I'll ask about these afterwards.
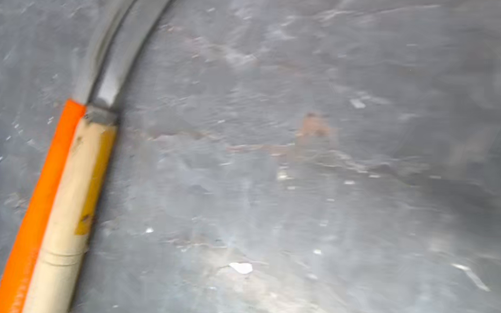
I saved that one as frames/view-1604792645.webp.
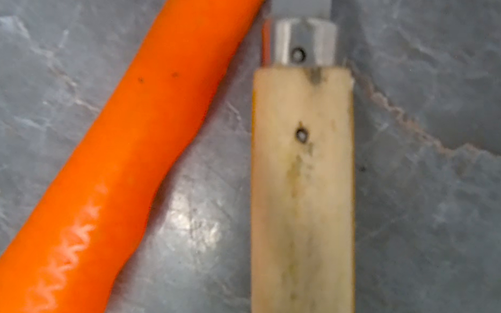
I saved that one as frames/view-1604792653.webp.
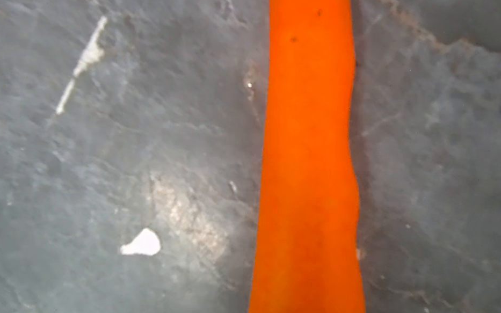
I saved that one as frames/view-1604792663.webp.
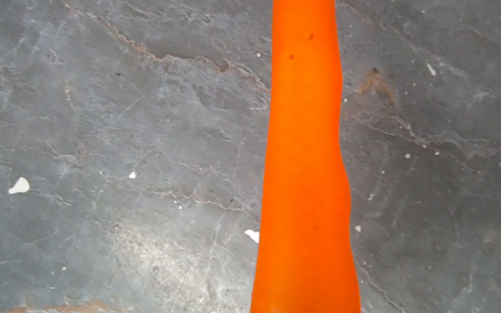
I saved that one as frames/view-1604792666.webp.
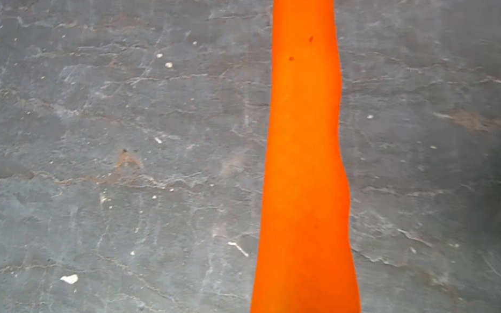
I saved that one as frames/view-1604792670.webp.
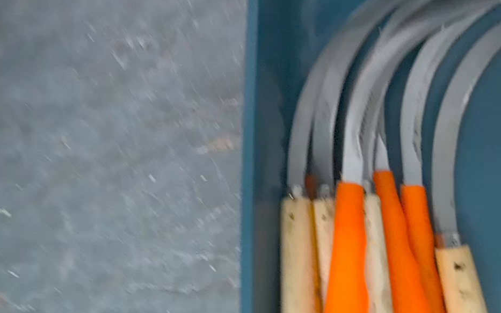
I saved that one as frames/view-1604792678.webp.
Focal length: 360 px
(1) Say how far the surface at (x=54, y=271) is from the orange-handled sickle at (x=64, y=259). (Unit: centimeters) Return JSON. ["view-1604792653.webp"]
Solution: {"estimate_cm": 0.3}
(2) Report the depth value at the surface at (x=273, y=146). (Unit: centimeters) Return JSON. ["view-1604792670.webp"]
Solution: {"estimate_cm": 9.1}
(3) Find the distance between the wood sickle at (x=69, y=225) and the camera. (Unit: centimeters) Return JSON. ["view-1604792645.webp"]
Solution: {"estimate_cm": 23.3}
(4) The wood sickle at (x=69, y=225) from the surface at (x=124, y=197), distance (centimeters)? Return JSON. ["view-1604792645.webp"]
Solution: {"estimate_cm": 3.2}
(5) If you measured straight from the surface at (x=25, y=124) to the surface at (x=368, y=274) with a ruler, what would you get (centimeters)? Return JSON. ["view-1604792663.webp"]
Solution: {"estimate_cm": 9.4}
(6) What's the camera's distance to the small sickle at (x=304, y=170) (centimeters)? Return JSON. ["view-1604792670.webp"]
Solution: {"estimate_cm": 8.6}
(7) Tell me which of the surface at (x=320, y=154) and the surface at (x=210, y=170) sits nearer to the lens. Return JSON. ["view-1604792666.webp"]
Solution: {"estimate": "surface at (x=320, y=154)"}
